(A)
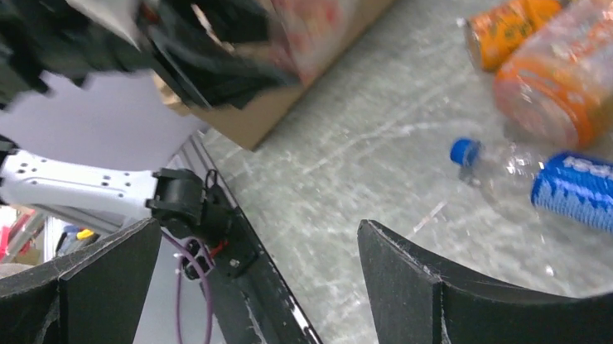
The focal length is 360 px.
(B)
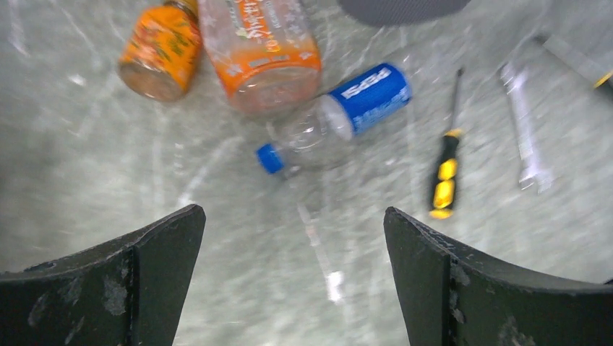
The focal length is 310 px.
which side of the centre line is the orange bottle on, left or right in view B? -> left
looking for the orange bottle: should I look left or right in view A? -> right
